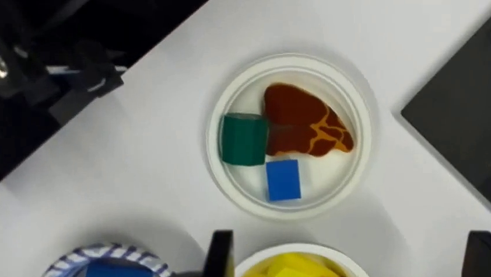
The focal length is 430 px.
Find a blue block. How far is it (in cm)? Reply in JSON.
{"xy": [283, 177], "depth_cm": 40.4}
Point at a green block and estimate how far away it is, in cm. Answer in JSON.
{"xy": [244, 134], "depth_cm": 38.0}
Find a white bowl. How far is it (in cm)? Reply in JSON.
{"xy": [330, 172], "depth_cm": 41.9}
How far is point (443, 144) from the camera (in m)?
0.413
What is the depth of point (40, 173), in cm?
40.7
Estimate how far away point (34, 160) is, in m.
0.403
